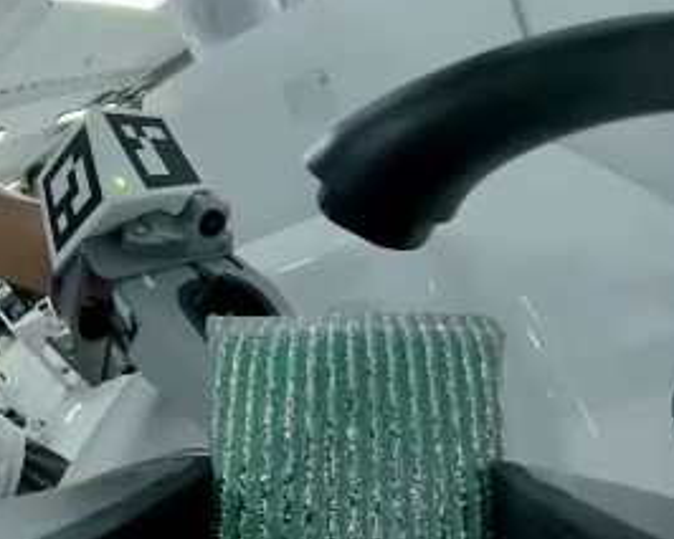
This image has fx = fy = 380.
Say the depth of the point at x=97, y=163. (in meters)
0.165 meters
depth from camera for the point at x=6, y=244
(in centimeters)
22.8 centimeters
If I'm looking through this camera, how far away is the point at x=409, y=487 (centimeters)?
8.4 centimeters
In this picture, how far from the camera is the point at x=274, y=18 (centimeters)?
40.6 centimeters
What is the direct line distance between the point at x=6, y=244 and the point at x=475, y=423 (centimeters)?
31.2 centimeters
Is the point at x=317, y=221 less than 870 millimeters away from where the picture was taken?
yes
